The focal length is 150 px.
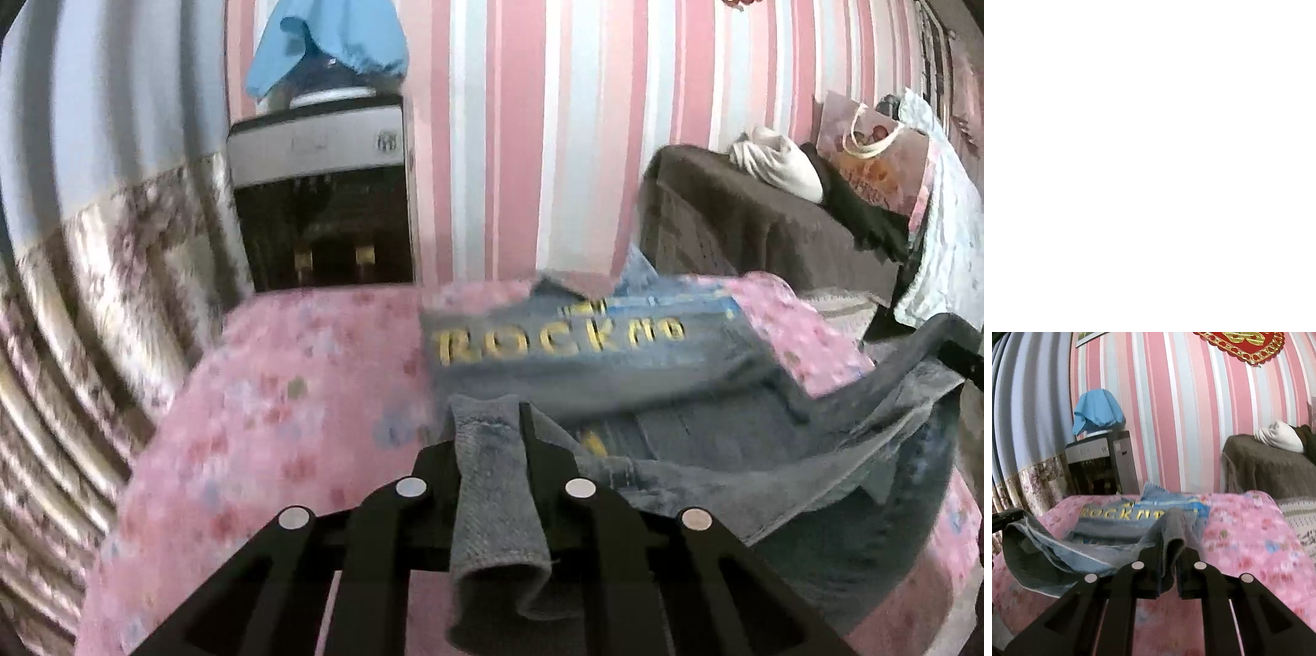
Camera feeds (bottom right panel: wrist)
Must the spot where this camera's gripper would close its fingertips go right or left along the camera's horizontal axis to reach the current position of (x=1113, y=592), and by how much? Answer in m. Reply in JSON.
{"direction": "left", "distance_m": 0.031}

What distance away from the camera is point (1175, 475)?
3.563 feet

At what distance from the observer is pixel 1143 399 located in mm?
901

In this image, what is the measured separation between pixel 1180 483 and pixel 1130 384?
81.3 centimetres

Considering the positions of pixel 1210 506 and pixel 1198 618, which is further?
pixel 1210 506

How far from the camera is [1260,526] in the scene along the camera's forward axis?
1.138 feet

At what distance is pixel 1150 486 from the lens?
1.628 feet

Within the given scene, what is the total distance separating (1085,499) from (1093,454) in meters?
0.270

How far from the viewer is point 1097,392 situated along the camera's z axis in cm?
75.6

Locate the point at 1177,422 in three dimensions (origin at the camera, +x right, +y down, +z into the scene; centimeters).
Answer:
(14.4, -46.5, 91.9)

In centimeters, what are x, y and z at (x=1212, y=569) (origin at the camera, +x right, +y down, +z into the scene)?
(3.0, 4.0, 6.9)

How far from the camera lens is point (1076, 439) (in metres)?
1.158

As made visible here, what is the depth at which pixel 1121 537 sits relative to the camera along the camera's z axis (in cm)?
39.4

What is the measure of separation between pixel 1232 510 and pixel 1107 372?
1.222 metres

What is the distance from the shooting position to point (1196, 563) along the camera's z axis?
0.076 meters

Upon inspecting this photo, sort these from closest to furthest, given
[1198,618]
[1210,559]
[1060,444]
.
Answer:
[1198,618] < [1210,559] < [1060,444]

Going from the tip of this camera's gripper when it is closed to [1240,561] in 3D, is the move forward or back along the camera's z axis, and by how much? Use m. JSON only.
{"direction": "forward", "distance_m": 0.131}

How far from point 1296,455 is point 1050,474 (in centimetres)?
140.0

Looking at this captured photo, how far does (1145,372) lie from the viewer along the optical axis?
0.807 metres

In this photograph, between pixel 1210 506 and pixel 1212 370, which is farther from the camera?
pixel 1212 370

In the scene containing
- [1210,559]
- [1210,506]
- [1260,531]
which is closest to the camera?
[1210,559]

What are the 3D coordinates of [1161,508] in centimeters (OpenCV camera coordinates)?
(2.3, 4.2, 46.1)

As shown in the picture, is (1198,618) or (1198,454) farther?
(1198,454)

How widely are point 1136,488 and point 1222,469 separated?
0.646 m

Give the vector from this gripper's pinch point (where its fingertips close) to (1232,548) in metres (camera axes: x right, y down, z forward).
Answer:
(0.161, 0.087, 0.172)

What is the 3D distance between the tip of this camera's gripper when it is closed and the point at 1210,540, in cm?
26.1

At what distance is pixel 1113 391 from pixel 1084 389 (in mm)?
299
